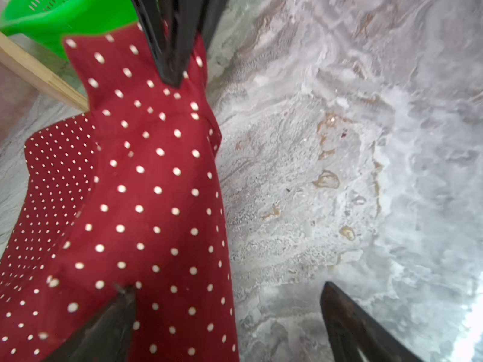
1. how far to the green basket located at (x=47, y=20) from the fingertips
(in centimetres) Digits only.
27.5
2. How far to the left or right of where the gripper is pointing is the dotted cloth located at (x=139, y=171)? (in centimetres) Digits only. Positive means right.
-4.4
3. How far should I advance the hand so its fingertips are level with the dotted cloth located at (x=139, y=171)? (in centimetres) Digits only.
2.9
